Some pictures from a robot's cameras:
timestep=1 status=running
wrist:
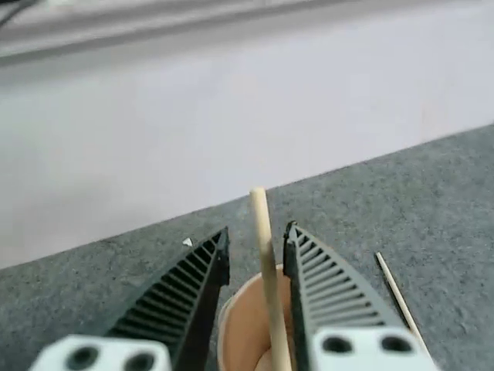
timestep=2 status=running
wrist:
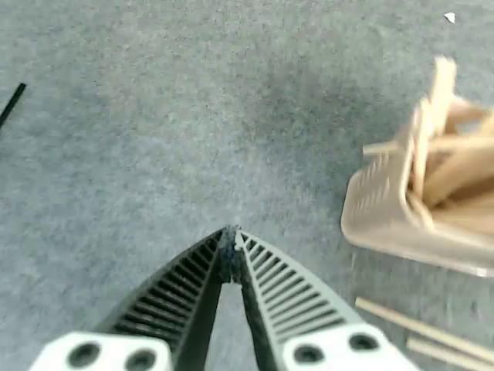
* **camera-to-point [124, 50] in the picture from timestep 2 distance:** 15 in
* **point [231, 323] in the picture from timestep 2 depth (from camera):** 12 in
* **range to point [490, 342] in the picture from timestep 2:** 11 in
